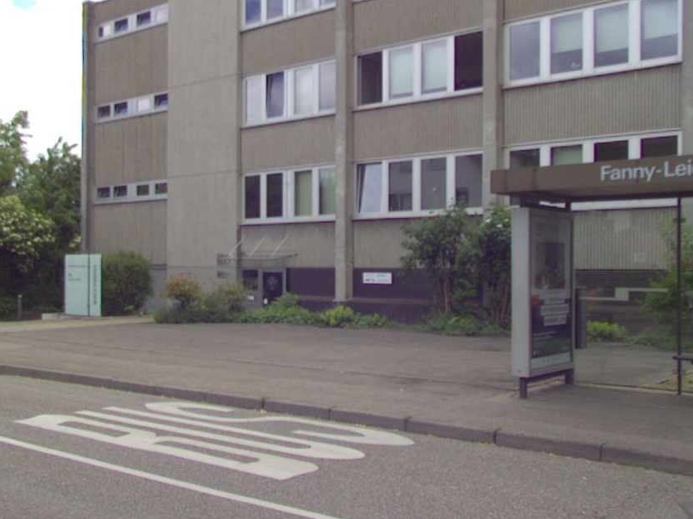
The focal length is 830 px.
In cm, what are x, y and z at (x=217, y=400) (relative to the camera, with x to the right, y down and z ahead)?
(-168, 179, 1069)

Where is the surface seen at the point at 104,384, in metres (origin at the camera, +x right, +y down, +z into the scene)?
(-3.66, 1.84, 12.25)

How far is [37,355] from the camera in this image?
639 inches

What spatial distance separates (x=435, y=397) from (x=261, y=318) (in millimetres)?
15902

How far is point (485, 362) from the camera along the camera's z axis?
15846 millimetres

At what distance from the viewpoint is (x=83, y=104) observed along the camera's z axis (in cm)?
3285

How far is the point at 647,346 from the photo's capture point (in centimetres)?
1827

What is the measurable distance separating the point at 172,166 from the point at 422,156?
412 inches

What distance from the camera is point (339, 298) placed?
82.2ft

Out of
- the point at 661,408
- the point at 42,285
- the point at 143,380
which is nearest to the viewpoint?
the point at 661,408

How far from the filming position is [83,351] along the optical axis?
54.4 ft

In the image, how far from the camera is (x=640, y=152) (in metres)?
20.4

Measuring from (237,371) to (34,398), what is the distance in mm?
3093

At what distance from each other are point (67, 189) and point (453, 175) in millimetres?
17827

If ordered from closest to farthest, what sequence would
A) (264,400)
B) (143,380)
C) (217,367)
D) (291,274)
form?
1. (264,400)
2. (143,380)
3. (217,367)
4. (291,274)

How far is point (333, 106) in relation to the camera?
93.1 ft

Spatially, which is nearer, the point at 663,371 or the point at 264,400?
the point at 264,400

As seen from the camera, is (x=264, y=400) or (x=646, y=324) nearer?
(x=264, y=400)

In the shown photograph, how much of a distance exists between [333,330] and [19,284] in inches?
598

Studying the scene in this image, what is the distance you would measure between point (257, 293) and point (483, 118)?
1235 cm

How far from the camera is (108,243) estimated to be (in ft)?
106

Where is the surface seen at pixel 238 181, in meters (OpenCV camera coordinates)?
(-3.69, -2.59, 27.94)

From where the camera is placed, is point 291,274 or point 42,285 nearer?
point 291,274
